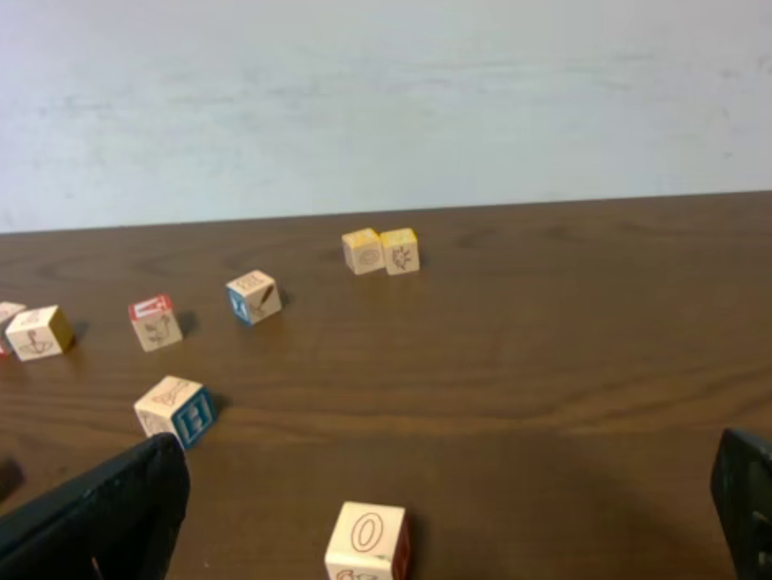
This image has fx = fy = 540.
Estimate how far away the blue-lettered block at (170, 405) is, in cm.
33.4
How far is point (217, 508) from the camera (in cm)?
28.6
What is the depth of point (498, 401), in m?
0.340
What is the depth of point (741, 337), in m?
0.375
